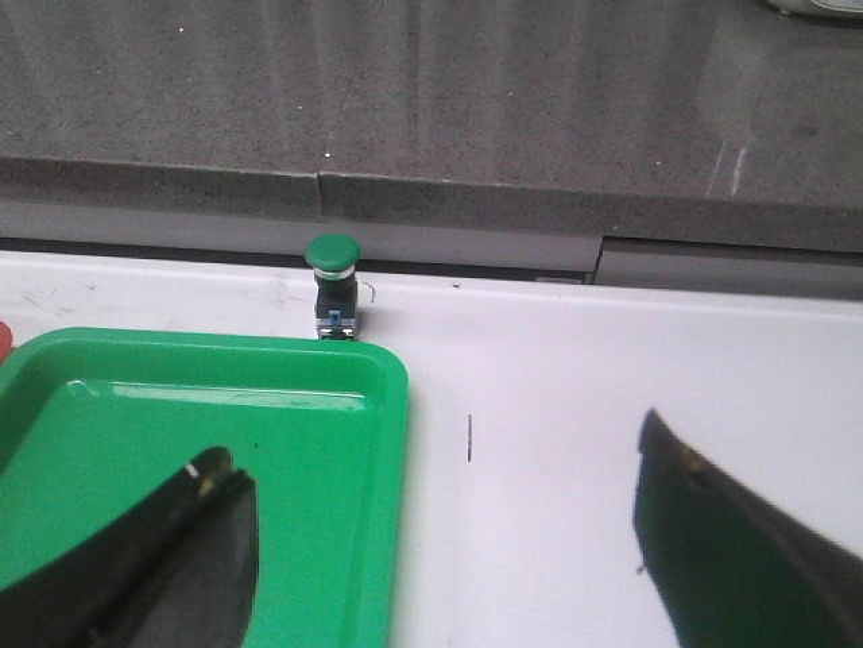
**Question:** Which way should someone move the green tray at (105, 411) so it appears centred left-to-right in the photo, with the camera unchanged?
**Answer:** right

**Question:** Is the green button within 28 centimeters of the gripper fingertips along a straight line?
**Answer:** no

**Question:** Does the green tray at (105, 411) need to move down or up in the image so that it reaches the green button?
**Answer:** up

